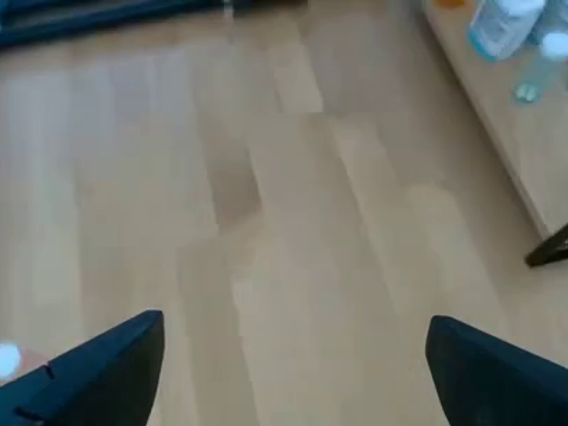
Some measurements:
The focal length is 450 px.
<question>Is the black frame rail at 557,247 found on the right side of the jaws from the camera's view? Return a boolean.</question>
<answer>true</answer>
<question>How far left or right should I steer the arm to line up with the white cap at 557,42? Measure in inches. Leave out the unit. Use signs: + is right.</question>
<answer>9.6</answer>
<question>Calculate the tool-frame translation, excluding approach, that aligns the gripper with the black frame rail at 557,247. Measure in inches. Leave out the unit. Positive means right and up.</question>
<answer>[9.5, -2.6]</answer>
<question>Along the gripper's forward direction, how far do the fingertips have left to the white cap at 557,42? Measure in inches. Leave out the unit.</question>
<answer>12.7</answer>
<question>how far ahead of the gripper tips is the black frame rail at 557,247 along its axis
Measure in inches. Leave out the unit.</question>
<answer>10.3</answer>
